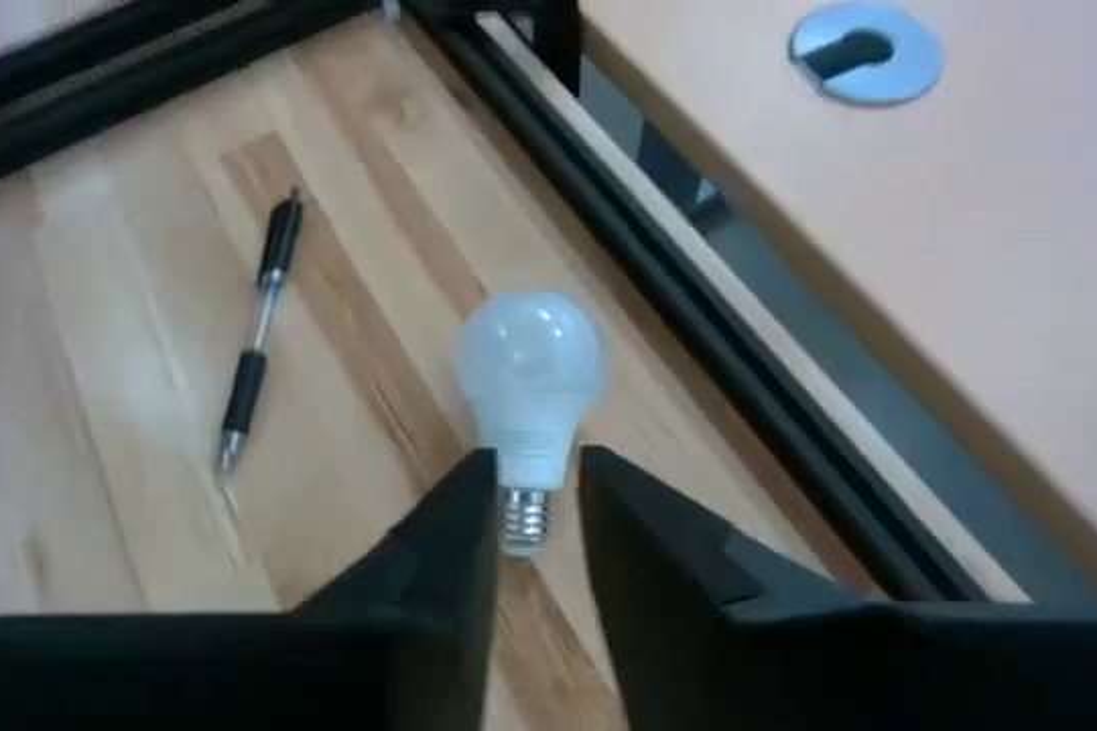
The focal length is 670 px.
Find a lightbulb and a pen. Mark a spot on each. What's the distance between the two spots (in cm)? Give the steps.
Lightbulb: pixel (531, 348), depth: about 24.6 cm
Pen: pixel (287, 214), depth: about 32.5 cm
Offset in the image plane: about 13.4 cm
Depth offset = 32.5 - 24.6 = 7.9 cm
Total distance = sqrt(offset in the image plane^2 + depth offset^2) = sqrt(13.4^2 + 7.9^2) = 15.6 cm
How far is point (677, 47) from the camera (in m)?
0.353
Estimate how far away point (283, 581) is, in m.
0.257
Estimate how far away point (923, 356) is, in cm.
27.1
